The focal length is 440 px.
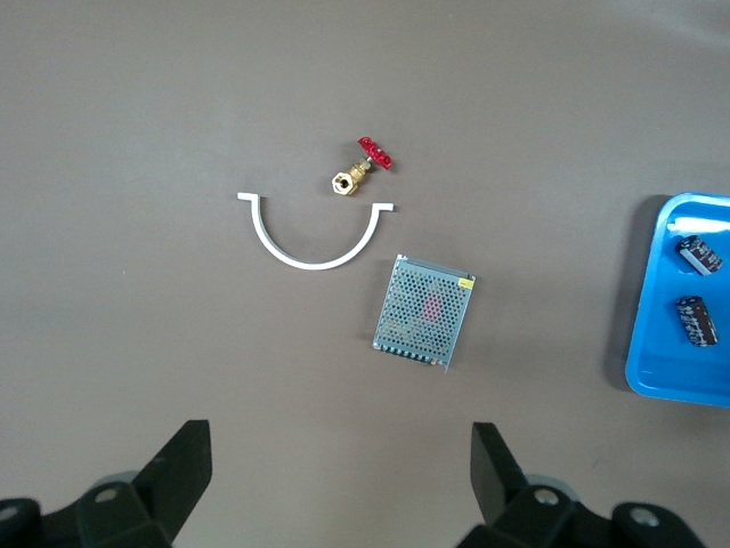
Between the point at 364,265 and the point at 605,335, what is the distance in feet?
1.107

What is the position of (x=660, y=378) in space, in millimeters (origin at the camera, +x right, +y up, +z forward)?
(393, -134, 589)

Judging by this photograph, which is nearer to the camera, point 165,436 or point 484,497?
point 484,497

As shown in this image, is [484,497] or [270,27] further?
[270,27]

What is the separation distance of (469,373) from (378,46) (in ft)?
1.455

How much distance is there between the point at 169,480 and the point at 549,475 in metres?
0.628

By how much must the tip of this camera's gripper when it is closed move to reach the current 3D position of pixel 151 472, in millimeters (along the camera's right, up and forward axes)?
(-48, 11, -47)

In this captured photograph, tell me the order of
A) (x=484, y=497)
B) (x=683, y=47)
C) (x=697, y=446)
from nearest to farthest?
(x=484, y=497)
(x=683, y=47)
(x=697, y=446)

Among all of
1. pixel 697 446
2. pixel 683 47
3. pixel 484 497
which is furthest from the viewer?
pixel 697 446

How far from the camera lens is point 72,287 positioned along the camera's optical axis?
0.604m

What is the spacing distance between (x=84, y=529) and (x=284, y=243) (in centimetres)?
50.8

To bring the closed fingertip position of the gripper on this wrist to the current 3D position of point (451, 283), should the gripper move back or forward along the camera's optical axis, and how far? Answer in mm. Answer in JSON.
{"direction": "forward", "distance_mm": 385}

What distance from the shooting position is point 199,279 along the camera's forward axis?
598mm

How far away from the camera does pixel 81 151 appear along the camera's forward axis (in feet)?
1.902

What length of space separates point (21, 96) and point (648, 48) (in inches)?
31.60

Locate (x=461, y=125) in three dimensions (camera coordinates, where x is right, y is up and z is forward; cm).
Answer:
(11.8, 19.6, 56.2)

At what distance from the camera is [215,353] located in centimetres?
61.0

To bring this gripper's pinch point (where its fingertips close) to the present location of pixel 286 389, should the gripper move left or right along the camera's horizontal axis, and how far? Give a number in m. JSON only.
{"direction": "left", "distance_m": 0.103}

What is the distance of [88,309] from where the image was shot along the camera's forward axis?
1.992ft

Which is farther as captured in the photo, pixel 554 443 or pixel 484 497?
pixel 554 443

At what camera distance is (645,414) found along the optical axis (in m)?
0.605

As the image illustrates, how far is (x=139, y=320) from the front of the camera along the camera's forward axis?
607 mm

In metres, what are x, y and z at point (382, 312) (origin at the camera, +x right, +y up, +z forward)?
(0.018, -0.043, 0.569)

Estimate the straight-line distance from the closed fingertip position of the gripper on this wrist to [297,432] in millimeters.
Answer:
491

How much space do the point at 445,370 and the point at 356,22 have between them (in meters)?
0.465

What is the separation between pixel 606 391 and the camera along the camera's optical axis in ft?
1.975

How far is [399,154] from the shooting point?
569 mm
